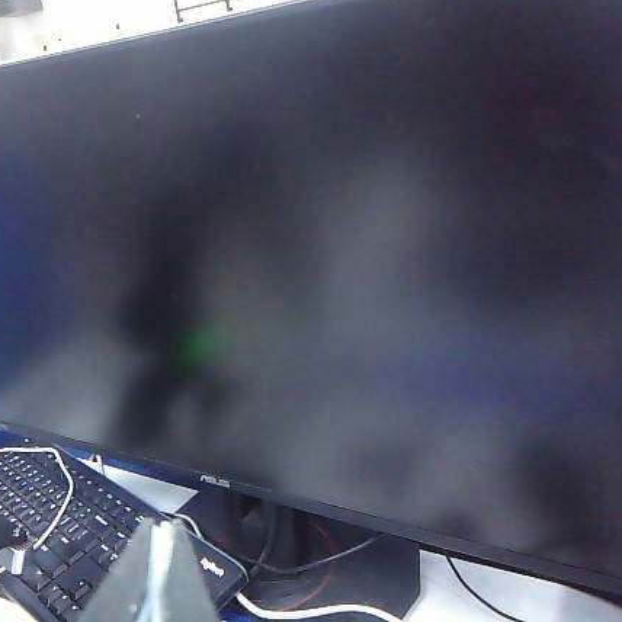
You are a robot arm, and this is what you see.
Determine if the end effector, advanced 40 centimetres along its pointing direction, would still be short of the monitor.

No

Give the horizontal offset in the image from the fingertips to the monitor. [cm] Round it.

6 to the right

